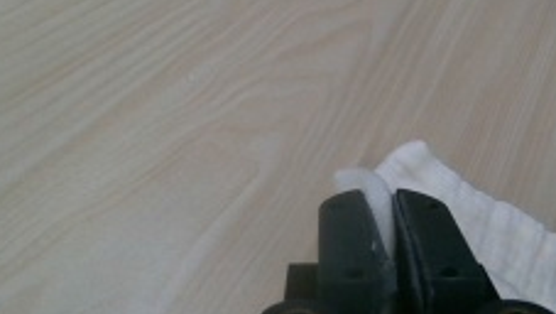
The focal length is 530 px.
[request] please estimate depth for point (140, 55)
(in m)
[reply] 0.232
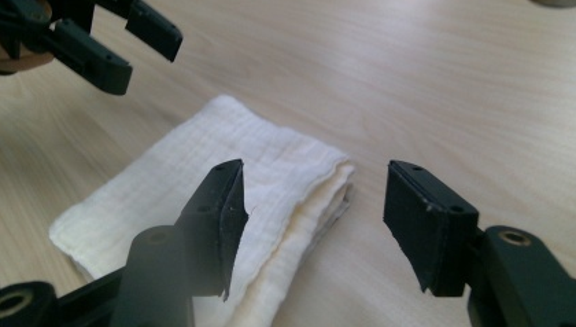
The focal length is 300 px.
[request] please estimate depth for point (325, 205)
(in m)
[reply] 0.168
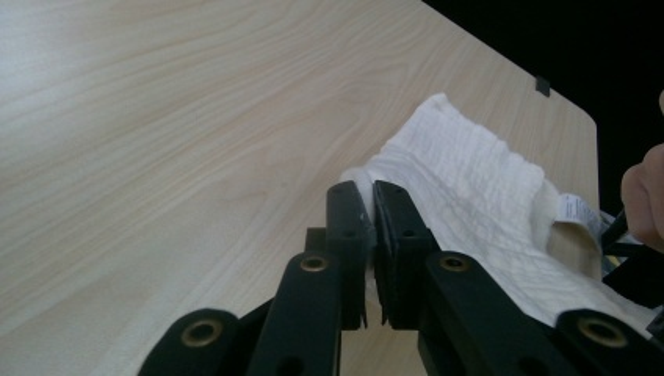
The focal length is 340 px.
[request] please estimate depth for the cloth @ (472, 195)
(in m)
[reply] 0.251
